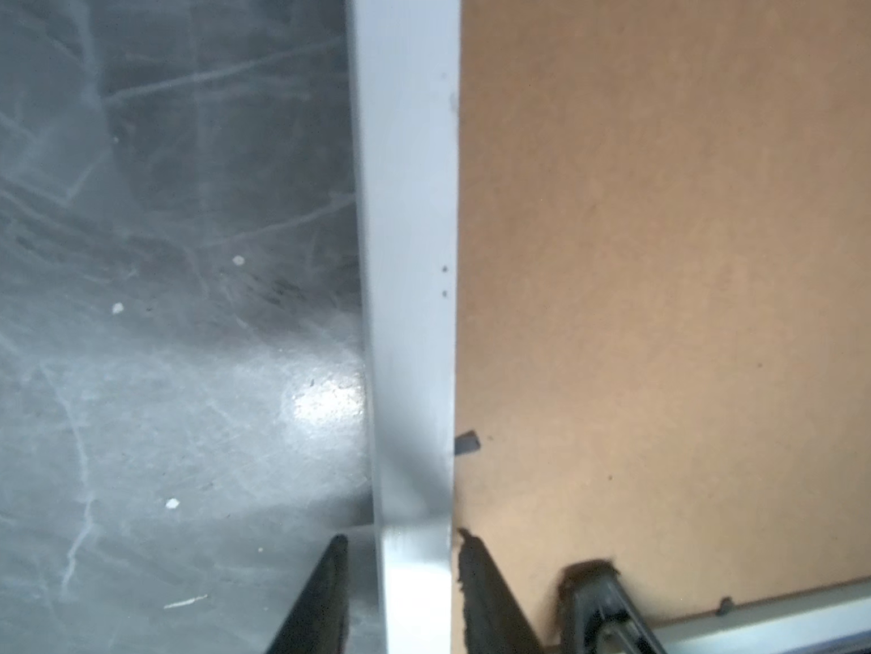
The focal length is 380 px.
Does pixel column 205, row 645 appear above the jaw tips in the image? no
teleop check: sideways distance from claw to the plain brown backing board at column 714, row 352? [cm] right 9.8 centimetres
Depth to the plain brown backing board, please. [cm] 12.0 centimetres
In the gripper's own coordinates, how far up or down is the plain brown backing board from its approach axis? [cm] up 3.2 centimetres
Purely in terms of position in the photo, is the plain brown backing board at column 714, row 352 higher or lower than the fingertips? higher
